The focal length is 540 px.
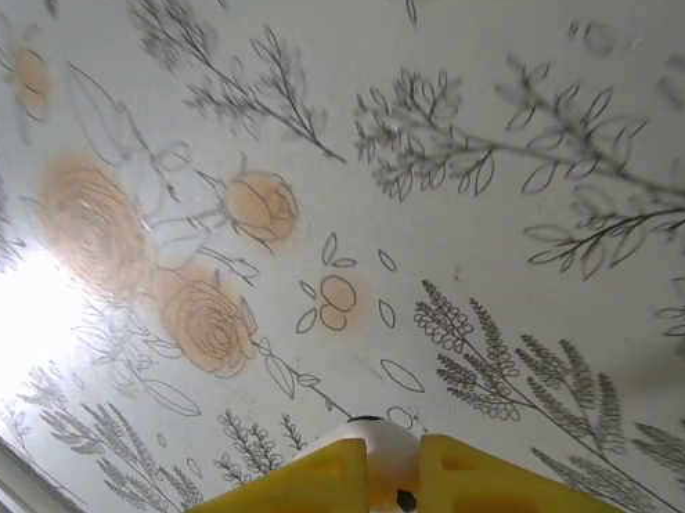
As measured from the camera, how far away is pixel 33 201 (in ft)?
0.522

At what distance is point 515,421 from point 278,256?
0.206ft

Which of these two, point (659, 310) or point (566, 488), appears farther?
point (659, 310)

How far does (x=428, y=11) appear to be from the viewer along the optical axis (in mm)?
93

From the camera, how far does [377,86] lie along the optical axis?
10.2 cm

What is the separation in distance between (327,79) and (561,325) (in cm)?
6.5

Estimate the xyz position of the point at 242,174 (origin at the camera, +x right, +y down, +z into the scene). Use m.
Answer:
(-0.022, -0.018, 0.122)

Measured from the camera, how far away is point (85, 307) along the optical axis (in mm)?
164

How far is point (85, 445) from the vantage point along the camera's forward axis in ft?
0.616

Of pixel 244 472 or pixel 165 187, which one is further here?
pixel 244 472

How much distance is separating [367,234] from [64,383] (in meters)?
0.127

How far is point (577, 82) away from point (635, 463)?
0.239ft

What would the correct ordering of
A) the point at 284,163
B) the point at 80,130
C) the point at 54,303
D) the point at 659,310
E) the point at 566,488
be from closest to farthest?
the point at 566,488
the point at 659,310
the point at 284,163
the point at 80,130
the point at 54,303

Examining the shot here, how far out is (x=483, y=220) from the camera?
0.100 metres

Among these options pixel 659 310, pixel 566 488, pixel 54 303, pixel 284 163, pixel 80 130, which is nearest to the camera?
pixel 566 488

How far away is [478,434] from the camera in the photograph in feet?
0.376

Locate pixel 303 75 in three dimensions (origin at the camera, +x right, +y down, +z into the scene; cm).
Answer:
(-0.8, -3.6, 10.8)

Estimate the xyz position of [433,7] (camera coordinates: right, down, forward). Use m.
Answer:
(0.016, -0.043, 0.092)

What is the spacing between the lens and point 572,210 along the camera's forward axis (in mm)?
92

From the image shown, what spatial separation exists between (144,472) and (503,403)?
0.124 meters

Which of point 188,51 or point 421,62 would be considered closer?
point 421,62

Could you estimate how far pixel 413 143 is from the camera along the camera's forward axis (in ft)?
0.333

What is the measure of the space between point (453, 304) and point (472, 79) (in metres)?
0.043
